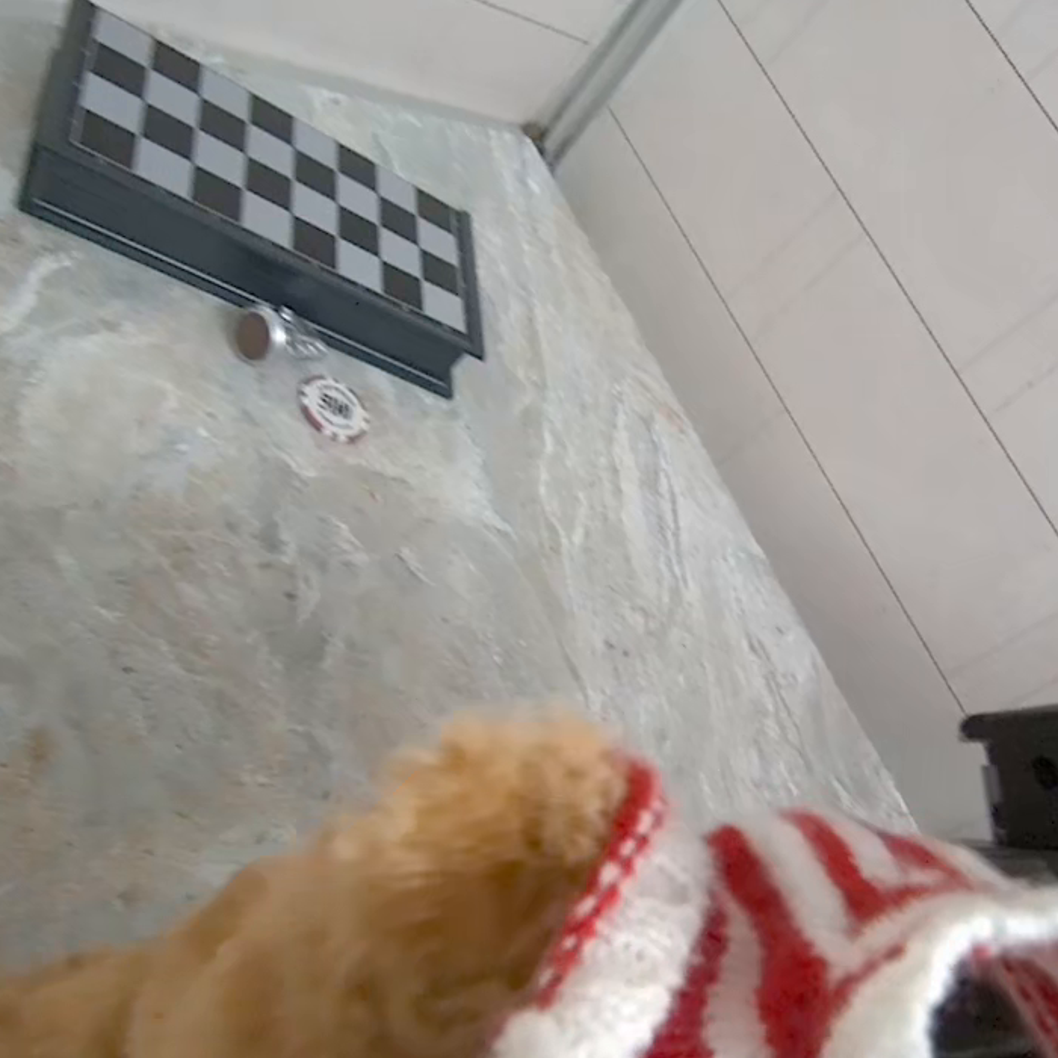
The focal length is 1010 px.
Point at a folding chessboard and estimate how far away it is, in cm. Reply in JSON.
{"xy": [173, 167], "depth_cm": 51.5}
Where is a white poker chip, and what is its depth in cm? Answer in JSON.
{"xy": [333, 411], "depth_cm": 55.5}
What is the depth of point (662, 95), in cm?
85.6
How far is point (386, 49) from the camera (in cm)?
75.2
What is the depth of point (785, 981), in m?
0.099
